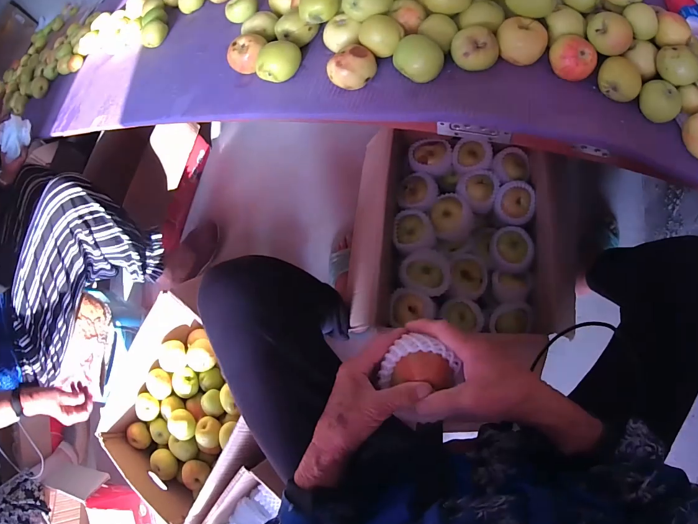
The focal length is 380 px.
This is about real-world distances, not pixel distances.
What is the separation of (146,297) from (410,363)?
0.980m

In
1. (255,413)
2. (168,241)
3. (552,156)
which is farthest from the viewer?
(168,241)

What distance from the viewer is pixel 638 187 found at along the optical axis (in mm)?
758

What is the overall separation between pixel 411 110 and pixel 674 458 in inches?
29.04

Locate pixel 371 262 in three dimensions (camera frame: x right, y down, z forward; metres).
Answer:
(0.037, 0.000, 0.621)

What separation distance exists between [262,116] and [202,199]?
0.599 m

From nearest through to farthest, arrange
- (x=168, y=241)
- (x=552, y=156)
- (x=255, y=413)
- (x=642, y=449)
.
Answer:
(x=642, y=449), (x=255, y=413), (x=552, y=156), (x=168, y=241)

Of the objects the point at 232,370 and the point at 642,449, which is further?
the point at 232,370

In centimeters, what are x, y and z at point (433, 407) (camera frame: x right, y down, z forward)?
(7.0, 12.8, 31.3)

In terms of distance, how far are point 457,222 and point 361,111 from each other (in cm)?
28.1

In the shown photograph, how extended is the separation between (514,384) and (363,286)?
14.65 inches

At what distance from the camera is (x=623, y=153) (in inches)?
15.69

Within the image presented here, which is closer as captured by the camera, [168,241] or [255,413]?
[255,413]

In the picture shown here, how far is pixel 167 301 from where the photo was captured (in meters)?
0.702

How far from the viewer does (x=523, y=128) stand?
43.7 cm

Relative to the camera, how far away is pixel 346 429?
31.6 centimetres

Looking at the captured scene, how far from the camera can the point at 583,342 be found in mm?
741

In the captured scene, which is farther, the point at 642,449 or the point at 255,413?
the point at 255,413

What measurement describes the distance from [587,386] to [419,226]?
0.393 metres

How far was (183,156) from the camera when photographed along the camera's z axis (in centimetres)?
94.6

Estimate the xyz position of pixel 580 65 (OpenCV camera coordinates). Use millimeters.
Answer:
(280, -258, 374)

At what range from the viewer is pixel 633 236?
2.441 ft

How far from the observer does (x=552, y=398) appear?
0.269m
